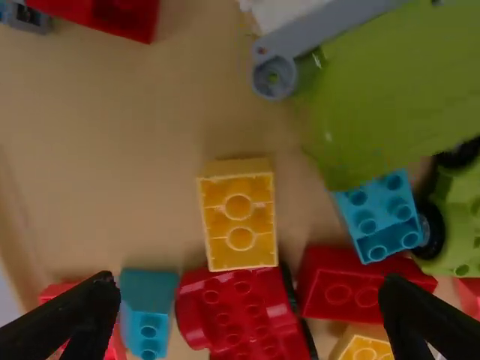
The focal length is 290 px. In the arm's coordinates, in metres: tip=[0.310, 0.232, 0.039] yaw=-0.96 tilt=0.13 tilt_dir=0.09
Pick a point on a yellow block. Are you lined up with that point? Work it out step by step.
Yellow block: at (238, 214)
Spot straight below the gripper: (241, 227)
Error right in the image ≈ -0.001 m
Error up in the image ≈ 0.007 m
Image right, in the arm's axes = (cos(yaw), sin(yaw)) = (cos(-0.96), sin(-0.96)) = (0.574, -0.819)
Image up, in the arm's axes = (-sin(yaw), cos(yaw)) = (0.819, 0.574)
Move = error right × image right + error up × image up = -0.001 × (0.574, -0.819) + 0.007 × (0.819, 0.574) = (0.005, 0.005) m
New position = tip + move = (0.310, 0.232) + (0.005, 0.005) = (0.315, 0.237) m
Distance to move = √(0.005² + 0.005²) = 0.007 m
Lined up (within 0.02 m)? 0.007 < 0.02, so yes
